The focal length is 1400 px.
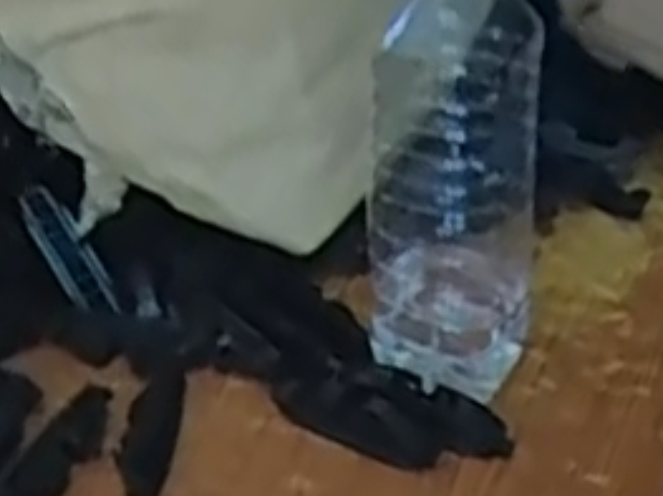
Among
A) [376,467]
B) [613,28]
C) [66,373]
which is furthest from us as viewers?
[613,28]

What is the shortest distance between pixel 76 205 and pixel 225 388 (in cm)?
11.9

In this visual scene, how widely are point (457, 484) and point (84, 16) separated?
0.871 feet

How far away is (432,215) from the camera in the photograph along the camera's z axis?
1.842ft

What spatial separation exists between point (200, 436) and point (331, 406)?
2.29 inches

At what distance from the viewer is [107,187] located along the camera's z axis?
680 mm

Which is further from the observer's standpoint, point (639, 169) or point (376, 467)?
point (639, 169)

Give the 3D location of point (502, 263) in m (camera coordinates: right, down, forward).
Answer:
(0.076, 0.007, 0.623)

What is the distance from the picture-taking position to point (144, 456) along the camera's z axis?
1.903ft

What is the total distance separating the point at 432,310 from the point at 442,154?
0.094 m

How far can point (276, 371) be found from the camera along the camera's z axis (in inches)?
24.56

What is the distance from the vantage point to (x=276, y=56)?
0.668m

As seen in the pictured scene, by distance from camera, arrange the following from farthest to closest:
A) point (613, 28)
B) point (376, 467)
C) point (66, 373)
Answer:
point (613, 28) > point (66, 373) > point (376, 467)

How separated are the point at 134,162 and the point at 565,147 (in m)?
0.241

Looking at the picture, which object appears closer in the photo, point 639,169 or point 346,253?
point 346,253

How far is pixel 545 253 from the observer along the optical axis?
2.268 feet

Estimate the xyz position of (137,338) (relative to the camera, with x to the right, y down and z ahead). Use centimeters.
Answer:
(-8.9, 4.2, 64.6)

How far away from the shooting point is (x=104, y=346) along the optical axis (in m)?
0.648

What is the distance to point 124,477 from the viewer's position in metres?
0.571

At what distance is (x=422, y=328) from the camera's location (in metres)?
0.596

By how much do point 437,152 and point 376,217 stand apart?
0.155 feet

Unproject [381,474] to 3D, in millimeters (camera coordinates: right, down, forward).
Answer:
(21, 94, 576)

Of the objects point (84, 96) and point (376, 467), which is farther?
point (84, 96)
